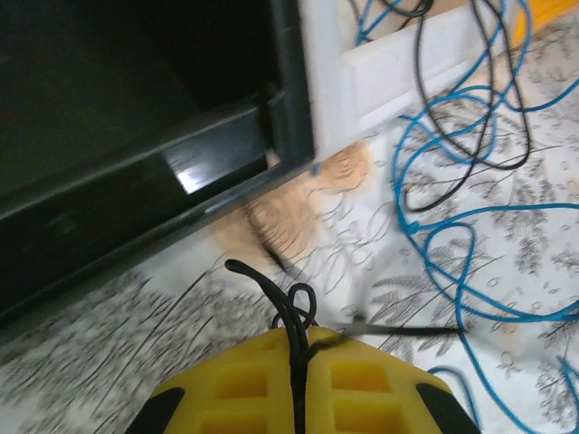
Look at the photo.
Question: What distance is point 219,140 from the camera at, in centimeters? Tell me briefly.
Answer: Point 219,140 appears at a camera distance of 8.6 centimeters.

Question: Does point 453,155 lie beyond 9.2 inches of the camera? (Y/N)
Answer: N.

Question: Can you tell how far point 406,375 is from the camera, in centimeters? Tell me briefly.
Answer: The depth of point 406,375 is 6.6 centimeters.

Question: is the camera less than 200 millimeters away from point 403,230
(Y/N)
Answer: Y.

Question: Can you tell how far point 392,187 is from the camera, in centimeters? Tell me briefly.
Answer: Point 392,187 appears at a camera distance of 15.2 centimeters.

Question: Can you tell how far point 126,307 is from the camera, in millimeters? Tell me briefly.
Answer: The depth of point 126,307 is 106 millimeters.

